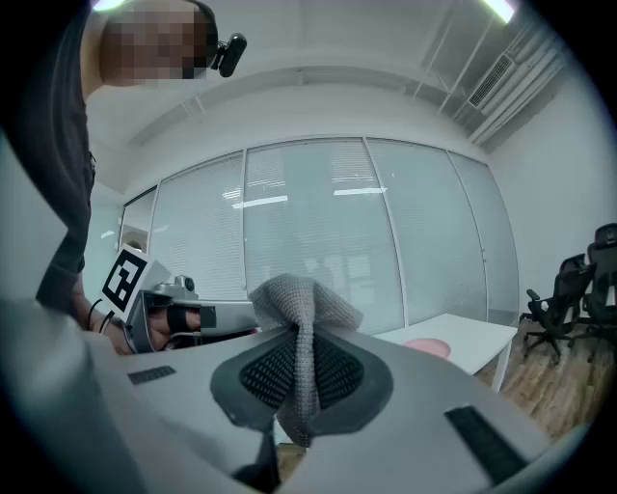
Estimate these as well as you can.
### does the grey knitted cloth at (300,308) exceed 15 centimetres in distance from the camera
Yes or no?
No.

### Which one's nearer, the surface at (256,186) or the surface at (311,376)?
The surface at (311,376).

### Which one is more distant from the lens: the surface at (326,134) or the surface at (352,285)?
The surface at (326,134).

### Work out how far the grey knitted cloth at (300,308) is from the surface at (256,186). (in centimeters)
~111.6 centimetres.

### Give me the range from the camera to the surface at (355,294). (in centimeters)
~89.4 centimetres.

